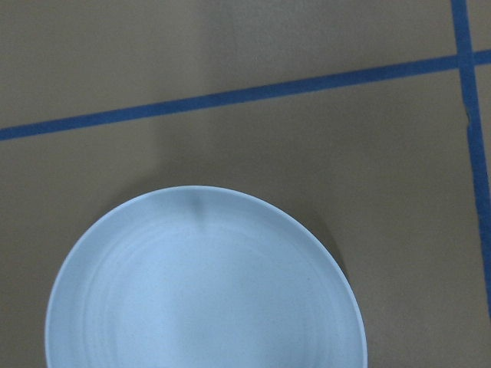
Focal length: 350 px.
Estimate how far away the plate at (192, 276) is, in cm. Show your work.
Physical span ≈ 20.9 cm
Edge pixels: (57, 277), (344, 277)
Span in the image = 344 - 57 = 287 px
Distance = focal length × physical span / span in the image = 350 × 20.9 / 287 = 25.5 cm
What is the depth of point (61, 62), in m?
0.296
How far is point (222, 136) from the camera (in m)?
0.279
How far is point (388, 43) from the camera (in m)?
0.262
